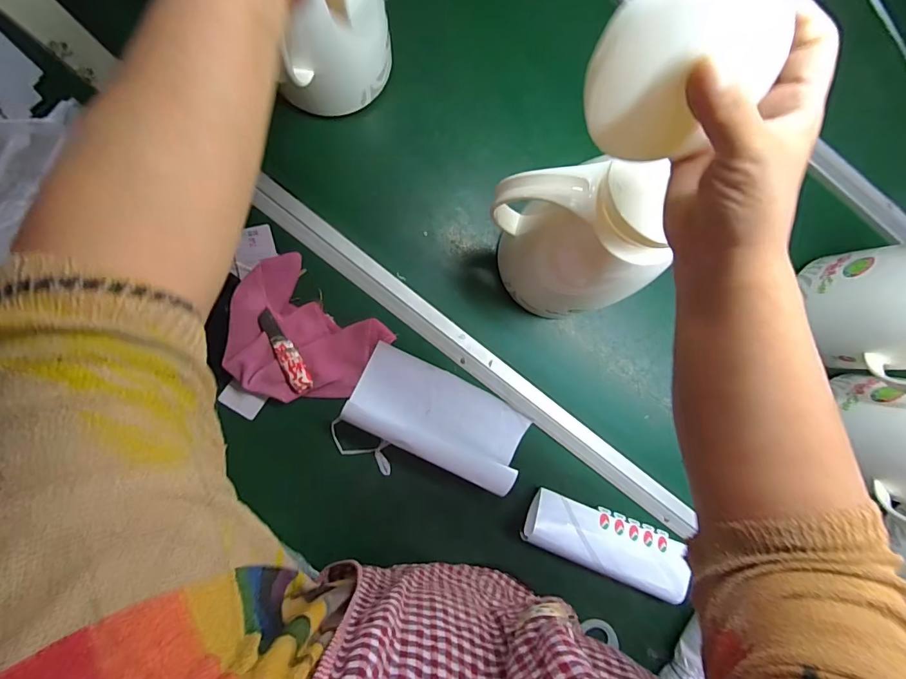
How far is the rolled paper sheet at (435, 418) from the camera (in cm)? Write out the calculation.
Edge pixels: (350, 394), (518, 474)
Real size ≈ 23.7 cm
Apparent size = √((518 − 350)² + (474 − 394)²) = 186 px
Focal length ≈ 430 px
Depth = focal length × real size / apparent size = 430 × 23.7 / 186 = 54.8 cm
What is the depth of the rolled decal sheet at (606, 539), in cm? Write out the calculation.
Edge pixels: (528, 508), (689, 577)
Real size ≈ 23.3 cm
Apparent size = √((689 − 528)² + (577 − 508)²) = 175 px
Depth = focal length × real size / apparent size = 430 × 23.3 / 175 = 57.3 cm
